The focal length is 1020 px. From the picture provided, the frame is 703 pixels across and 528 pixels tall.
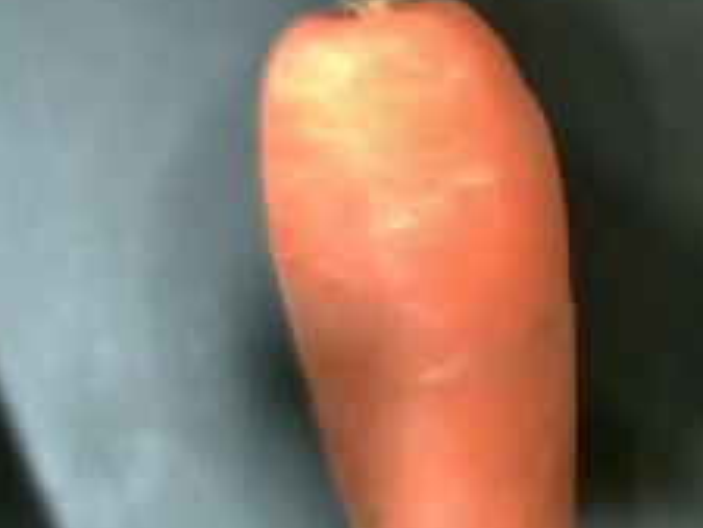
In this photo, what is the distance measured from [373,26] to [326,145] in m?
0.01

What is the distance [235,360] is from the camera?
0.13 m

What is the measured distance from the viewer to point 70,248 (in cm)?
12.8

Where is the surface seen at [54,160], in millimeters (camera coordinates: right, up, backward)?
(-35, 12, -126)

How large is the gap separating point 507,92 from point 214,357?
0.176 ft

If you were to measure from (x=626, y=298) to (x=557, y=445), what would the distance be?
0.03 meters

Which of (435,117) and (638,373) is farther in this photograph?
(638,373)

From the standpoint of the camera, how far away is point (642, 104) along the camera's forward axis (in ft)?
0.39

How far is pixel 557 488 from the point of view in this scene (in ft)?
0.34

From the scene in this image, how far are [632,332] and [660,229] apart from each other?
0.01 metres

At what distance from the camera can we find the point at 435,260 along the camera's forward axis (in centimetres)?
9.5

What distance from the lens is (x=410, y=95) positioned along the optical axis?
0.09 meters

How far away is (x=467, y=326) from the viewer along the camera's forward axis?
0.10 metres

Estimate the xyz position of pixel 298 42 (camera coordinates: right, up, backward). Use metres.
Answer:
(-0.005, 0.021, -0.099)

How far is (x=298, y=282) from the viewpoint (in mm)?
102

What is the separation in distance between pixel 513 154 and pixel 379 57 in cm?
1.5

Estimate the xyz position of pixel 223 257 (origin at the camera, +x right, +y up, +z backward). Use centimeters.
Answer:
(-1.5, 0.1, -12.6)

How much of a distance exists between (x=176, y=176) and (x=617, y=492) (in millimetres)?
68

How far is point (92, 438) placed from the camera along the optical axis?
0.436 ft

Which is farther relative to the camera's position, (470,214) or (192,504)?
(192,504)
